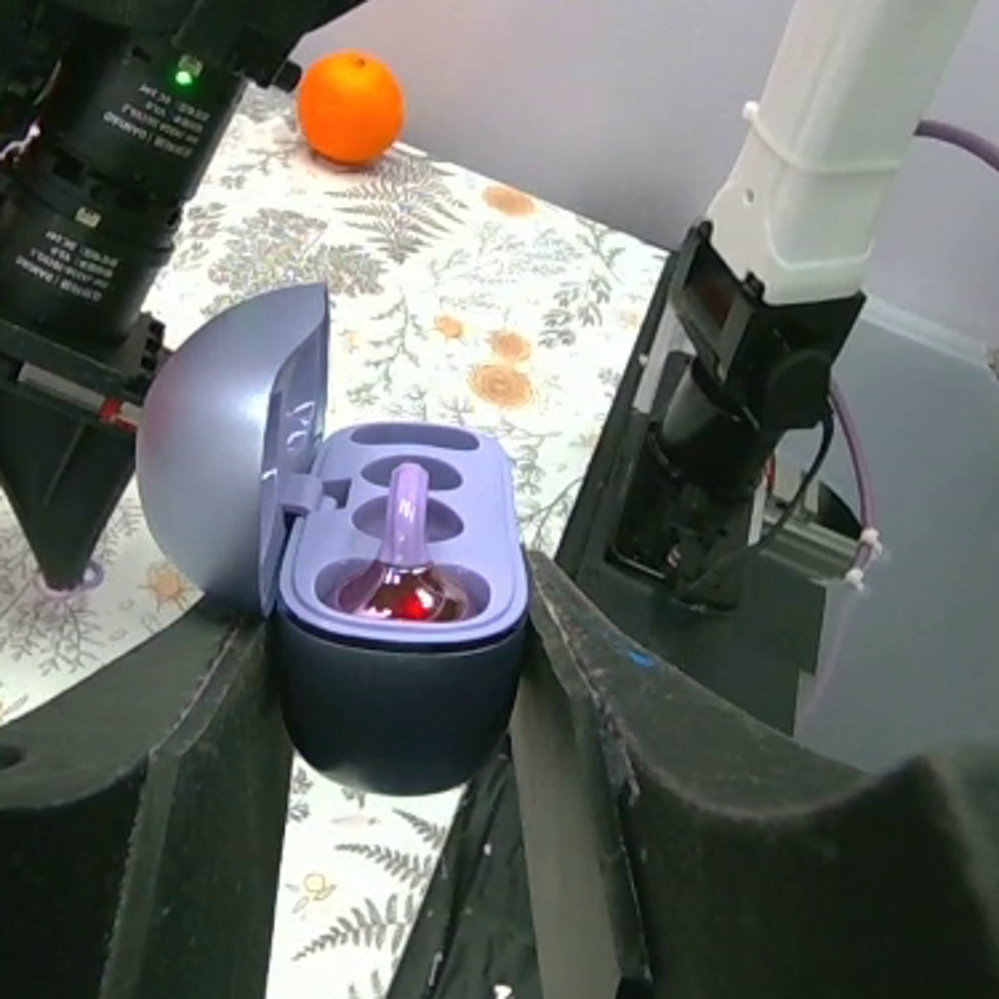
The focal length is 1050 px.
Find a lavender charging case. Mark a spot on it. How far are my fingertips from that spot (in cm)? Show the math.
Where the fingertips would meet: at (403, 567), depth: about 14.9 cm
Lavender charging case: at (265, 504), depth: about 10.7 cm
Ahead = object depth - fingertip depth = 10.7 - 14.9 = -4.2 cm
Right of the fingertips: about -1.4 cm
Down from the fingertips: about -1.2 cm
Distance = sqrt(ahead^2 + right^2 + down^2) = sqrt((-4.2)^2 + (-1.4)^2 + (-1.2)^2) = 4.6 cm
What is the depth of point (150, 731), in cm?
8.1
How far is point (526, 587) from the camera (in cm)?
11.4
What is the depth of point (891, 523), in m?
0.607
